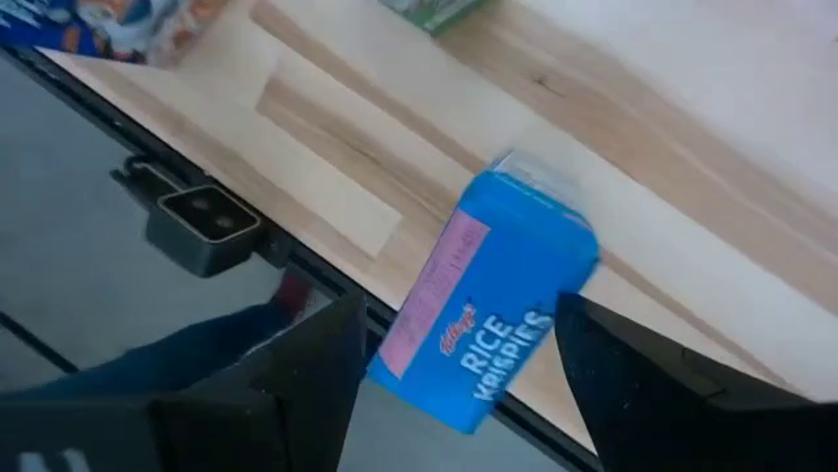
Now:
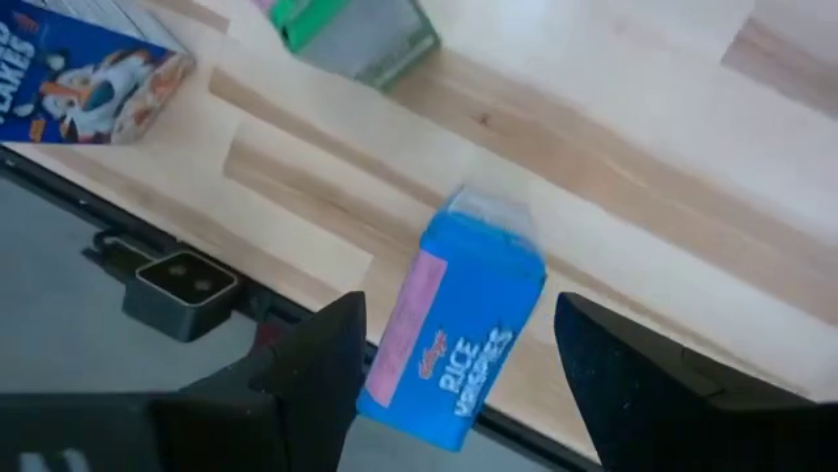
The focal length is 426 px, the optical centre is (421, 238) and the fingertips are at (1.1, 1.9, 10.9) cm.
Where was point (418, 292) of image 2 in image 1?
[451, 257]
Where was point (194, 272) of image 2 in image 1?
[217, 207]
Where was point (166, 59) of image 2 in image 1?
out of view
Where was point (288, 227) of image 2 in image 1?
[316, 173]
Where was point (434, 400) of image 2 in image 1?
[453, 379]
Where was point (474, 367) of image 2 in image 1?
[502, 349]
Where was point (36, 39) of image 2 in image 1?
out of view
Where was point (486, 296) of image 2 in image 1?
[526, 273]
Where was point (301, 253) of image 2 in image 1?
[327, 203]
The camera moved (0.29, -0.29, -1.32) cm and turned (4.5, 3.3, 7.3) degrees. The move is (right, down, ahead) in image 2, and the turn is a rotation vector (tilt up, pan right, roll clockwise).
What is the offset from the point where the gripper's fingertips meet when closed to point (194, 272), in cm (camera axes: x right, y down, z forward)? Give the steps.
Match in image 1: (217, 207)
Lens distortion: small
With the camera's turn undone = (217, 207) rotated by (-4.5, -3.3, -7.3) degrees = (186, 269)
Shift in x = 186 - 194 = -8 px, too small to triangulate
Estimated depth ≈ 25.5 cm
Right of the camera = (x - centre x) × depth / focal length = (194 - 421) × 25.5 / 426 = -13.6 cm
Down from the camera = (y - centre y) × depth / focal length = (272 - 238) × 25.5 / 426 = 2.0 cm
Offset = (right, down, depth) - fingertips = (-13.6, 2.0, 25.5) - (1.1, 1.9, 10.9) = (-14.7, 0.1, 14.6) cm
Is that point where the fingertips would close? no
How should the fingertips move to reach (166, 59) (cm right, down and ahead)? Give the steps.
Match in image 1: out of view, so can't triangulate
Estimated depth ≈ 23.6 cm
Right of the camera ≈ -14.3 cm
Down from the camera ≈ -10.0 cm
Offset = (right, down, depth) - fingertips = (-14.3, -10.0, 23.6) - (1.1, 1.9, 10.9) = (-15.4, -11.9, 12.7) cm
Is that point where the fingertips would close? no
